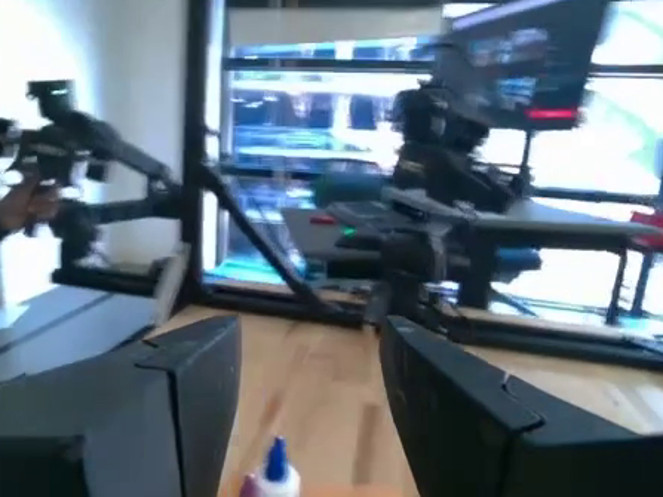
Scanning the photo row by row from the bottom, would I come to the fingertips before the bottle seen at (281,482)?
No
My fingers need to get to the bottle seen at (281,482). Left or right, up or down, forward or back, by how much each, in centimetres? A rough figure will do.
Left: 1 cm, down: 15 cm, forward: 10 cm
